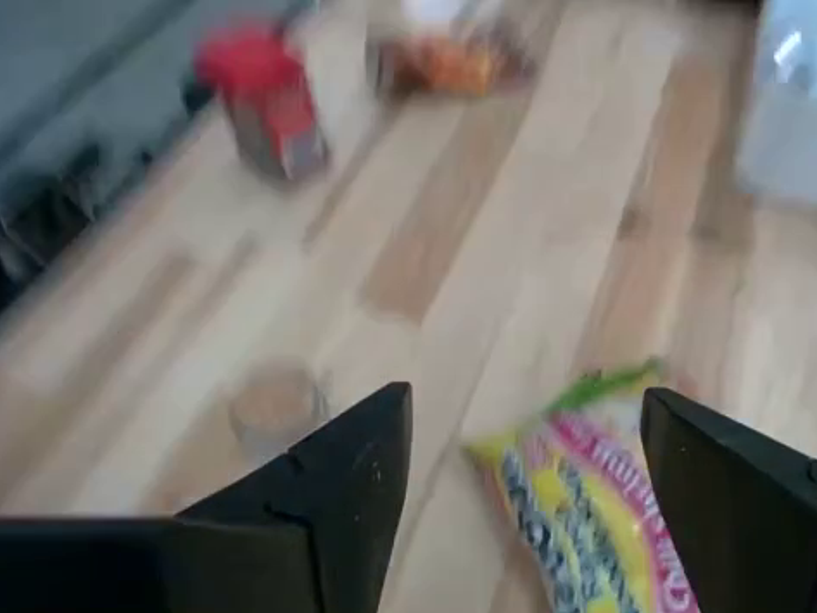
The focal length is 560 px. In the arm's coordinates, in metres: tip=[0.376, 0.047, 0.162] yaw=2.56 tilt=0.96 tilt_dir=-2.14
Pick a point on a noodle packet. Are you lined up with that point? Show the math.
Noodle packet: pixel (563, 465)
Where the gripper would land, going straight down: (510, 575)
Error right in the picture ≈ 0.023 m
Error up in the picture ≈ 0.036 m
Picture right, in the arm's axes = (cos(yaw), sin(yaw)) = (cos(2.56), sin(2.56)) = (-0.836, 0.549)
Picture up, in the arm's axes = (-sin(yaw), cos(yaw)) = (-0.549, -0.836)
Move = error right * picture right + error up * picture up = 0.023 * (-0.836, 0.549) + 0.036 * (-0.549, -0.836) = (-0.039, -0.017) m
New position = tip + move = (0.376, 0.047) + (-0.039, -0.017) = (0.337, 0.030) m
Length of the move = sqrt((-0.039)^2 + (-0.017)^2) = 0.043 m
Lined up (within 0.02 m)? 0.043 >= 0.02, so no
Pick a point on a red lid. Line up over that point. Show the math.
Red lid: pixel (244, 61)
Where the gripper would land, going straight down: (510, 575)
Error right in the picture ≈ -0.152 m
Error up in the picture ≈ 0.264 m
Picture right, in the arm's axes = (cos(yaw), sin(yaw)) = (cos(2.56), sin(2.56)) = (-0.836, 0.549)
Picture up, in the arm's axes = (-sin(yaw), cos(yaw)) = (-0.549, -0.836)
Move = error right * picture right + error up * picture up = -0.152 * (-0.836, 0.549) + 0.264 * (-0.549, -0.836) = (-0.018, -0.304) m
New position = tip + move = (0.376, 0.047) + (-0.018, -0.304) = (0.358, -0.257) m
Length of the move = sqrt((-0.018)^2 + (-0.304)^2) = 0.305 m
Lined up to begin with (within 0.02 m)? 0.305 >= 0.02, so no
